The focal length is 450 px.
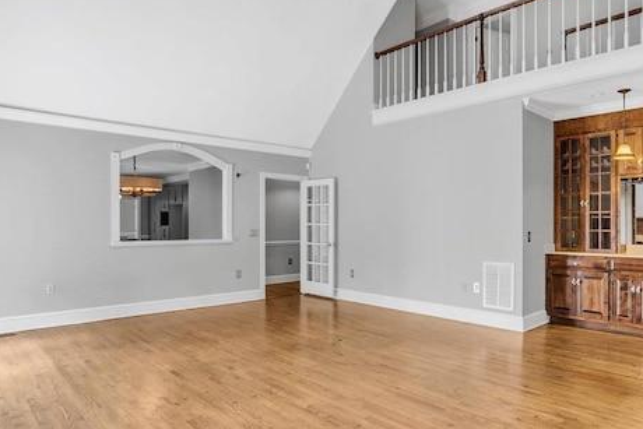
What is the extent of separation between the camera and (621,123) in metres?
5.23

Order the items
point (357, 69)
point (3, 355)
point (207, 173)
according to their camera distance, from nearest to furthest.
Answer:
point (3, 355) → point (357, 69) → point (207, 173)

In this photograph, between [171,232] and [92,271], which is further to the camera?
[171,232]

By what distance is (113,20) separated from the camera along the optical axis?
16.5 ft

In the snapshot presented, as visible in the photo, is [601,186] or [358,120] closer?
[601,186]

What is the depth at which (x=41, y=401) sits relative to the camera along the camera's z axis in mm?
3432

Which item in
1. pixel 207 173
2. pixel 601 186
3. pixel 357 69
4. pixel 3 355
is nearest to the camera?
pixel 3 355

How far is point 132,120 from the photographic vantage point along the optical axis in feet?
20.9

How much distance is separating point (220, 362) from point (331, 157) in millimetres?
4398

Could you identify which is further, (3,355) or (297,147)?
(297,147)

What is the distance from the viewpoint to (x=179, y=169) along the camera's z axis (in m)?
10.6

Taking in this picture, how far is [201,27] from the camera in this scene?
5.50 metres

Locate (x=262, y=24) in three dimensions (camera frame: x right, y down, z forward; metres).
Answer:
(-0.74, -2.40, 5.80)

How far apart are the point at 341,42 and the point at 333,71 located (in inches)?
20.3

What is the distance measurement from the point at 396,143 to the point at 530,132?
76.9 inches

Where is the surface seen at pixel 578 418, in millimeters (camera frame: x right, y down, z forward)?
(1689, 1342, 2878)

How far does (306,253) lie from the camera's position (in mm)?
8204

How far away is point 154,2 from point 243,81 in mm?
1667

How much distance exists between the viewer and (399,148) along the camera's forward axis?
6.61 m

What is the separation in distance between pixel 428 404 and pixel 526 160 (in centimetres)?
329

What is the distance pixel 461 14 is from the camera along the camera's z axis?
755cm

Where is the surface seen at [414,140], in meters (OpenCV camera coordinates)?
(1.33, -1.05, 6.39)

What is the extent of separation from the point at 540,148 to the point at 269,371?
4.14 meters
